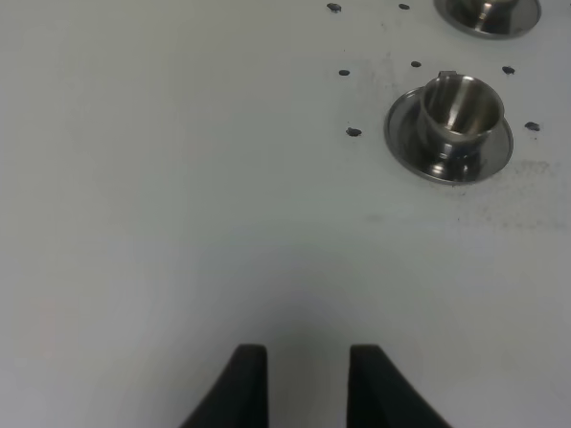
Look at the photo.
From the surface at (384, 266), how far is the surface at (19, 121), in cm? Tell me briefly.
Somewhere around 26.6 centimetres.
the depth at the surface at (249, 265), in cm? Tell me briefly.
The depth is 35.2 centimetres.
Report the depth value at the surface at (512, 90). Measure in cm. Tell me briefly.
Looks like 45.4 centimetres.
